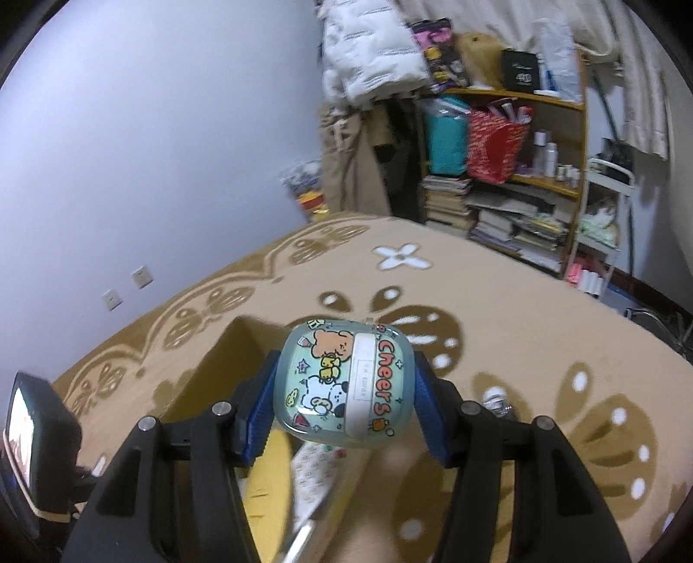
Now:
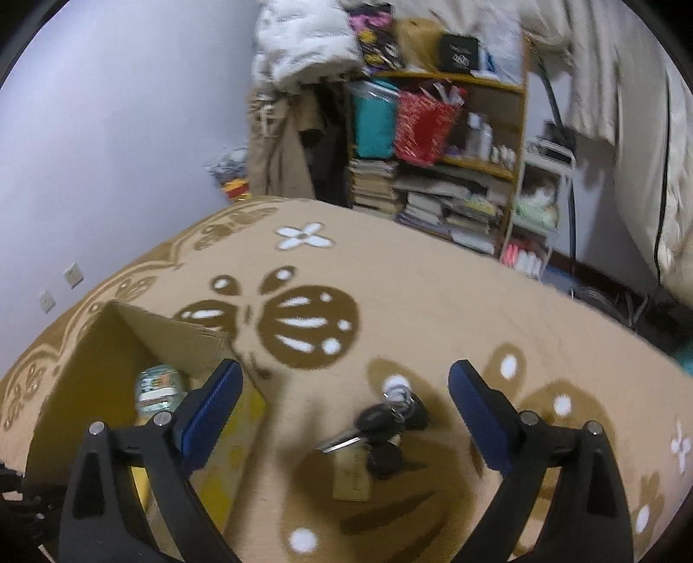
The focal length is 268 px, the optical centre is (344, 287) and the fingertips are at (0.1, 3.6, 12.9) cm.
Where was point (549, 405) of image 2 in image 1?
[608, 416]
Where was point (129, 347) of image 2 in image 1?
[252, 360]
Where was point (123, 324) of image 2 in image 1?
[251, 339]
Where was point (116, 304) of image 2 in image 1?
[244, 319]
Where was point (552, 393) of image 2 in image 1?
[611, 406]
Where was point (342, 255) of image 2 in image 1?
[441, 277]
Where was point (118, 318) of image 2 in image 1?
[247, 334]
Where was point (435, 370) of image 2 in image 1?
[526, 383]
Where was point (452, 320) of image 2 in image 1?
[537, 340]
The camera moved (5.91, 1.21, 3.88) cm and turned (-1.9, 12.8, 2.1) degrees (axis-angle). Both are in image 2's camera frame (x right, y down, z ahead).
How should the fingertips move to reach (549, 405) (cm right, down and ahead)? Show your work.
Same point in image 1: (608, 416)
Lens distortion: too large to triangulate
Estimated depth ~ 18.2 cm
Right of the camera ~ 19.7 cm
Down from the camera ~ 11.3 cm
From the fingertips = (right, down, depth) - fingertips = (19.7, 11.3, 18.2) - (0.1, 3.6, 12.9) = (19.6, 7.7, 5.3) cm
Between the fingers? no
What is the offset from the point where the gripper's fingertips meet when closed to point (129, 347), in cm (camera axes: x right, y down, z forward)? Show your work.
Same point in image 1: (252, 360)
Lens distortion: too large to triangulate
Estimated depth ~ 18.8 cm
Right of the camera ~ -20.4 cm
Down from the camera ~ 5.7 cm
From the fingertips = (right, down, depth) - fingertips = (-20.4, 5.7, 18.8) - (0.1, 3.6, 12.9) = (-20.5, 2.1, 5.9) cm
Between the fingers? no
